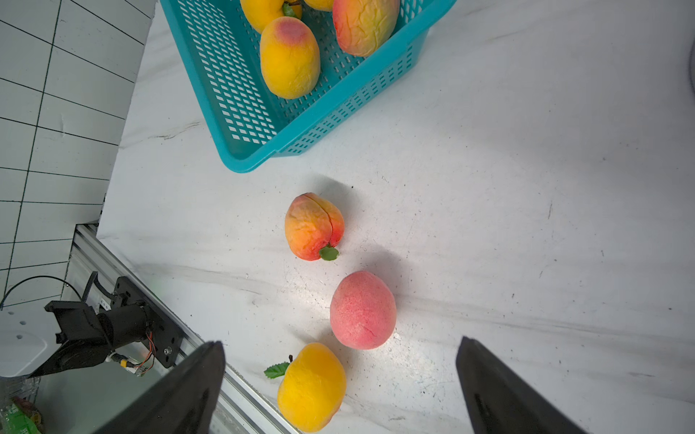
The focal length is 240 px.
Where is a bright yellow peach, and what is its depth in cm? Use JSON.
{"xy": [290, 62], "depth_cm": 27.6}
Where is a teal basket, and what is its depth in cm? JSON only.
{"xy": [261, 125], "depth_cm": 32.3}
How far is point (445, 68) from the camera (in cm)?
27.4
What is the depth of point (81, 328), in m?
0.355
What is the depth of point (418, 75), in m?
0.285
